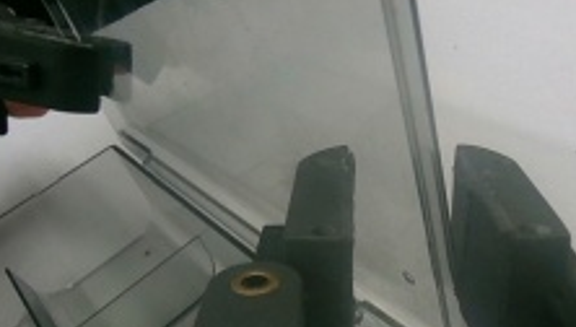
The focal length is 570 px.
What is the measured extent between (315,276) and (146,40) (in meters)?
0.124

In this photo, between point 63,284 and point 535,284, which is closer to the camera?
point 535,284

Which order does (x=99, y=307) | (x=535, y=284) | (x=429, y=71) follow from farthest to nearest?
(x=429, y=71) → (x=99, y=307) → (x=535, y=284)

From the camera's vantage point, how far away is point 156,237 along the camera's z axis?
0.253 meters

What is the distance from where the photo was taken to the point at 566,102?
0.238 metres

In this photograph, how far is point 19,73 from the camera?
0.205 m

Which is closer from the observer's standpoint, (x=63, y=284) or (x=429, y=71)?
(x=63, y=284)

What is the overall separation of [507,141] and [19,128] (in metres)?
0.319

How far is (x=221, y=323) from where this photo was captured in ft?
0.210

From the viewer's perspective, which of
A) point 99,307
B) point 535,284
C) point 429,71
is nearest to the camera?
point 535,284

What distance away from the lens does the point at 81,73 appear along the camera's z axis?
0.207 m

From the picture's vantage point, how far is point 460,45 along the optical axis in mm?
307

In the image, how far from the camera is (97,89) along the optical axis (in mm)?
212

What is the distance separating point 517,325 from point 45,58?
181 millimetres

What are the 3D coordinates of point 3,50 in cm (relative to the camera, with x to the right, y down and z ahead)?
(-9.5, -3.8, 20.7)

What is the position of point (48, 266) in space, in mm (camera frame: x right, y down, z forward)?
(-95, 42, 238)

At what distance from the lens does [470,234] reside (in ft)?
0.270

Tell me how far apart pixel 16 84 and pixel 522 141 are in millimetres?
190

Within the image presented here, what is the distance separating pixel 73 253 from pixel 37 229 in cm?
1.9

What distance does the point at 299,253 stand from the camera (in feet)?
0.246

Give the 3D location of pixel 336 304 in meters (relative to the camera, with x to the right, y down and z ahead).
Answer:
(0.007, 0.019, 0.075)

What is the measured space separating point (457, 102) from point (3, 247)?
0.661ft
